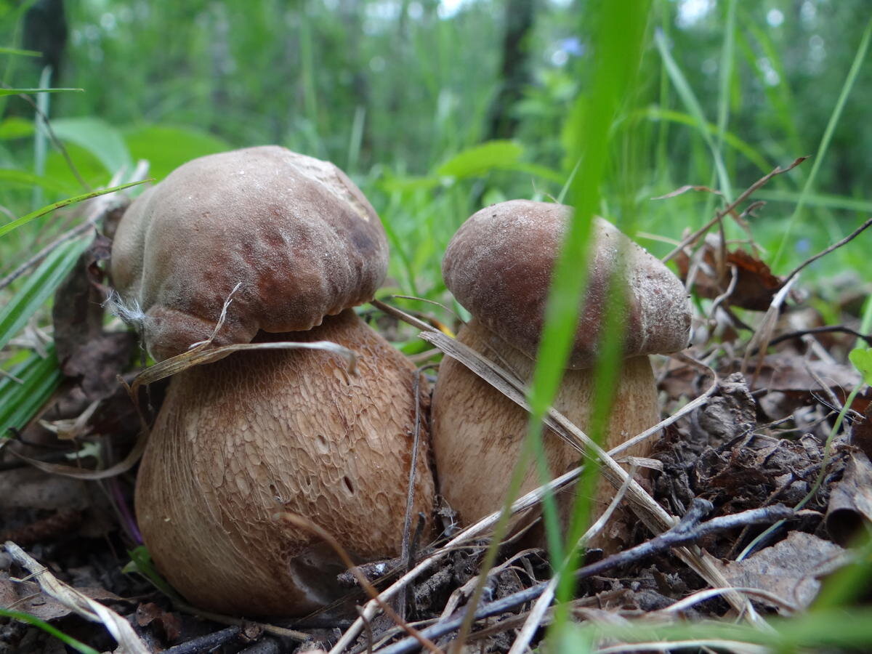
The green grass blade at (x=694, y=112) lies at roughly 24 cm from the camera.
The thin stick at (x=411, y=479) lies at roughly 16 cm from the camera.
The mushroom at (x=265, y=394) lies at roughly 16 cm from the camera.
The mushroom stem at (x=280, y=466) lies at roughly 15 cm from the camera.
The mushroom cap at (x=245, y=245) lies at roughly 14 cm from the camera.
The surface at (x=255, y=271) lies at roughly 14 cm from the camera.
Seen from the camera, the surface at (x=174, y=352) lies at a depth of 15 cm.
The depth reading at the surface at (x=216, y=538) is 15 cm.
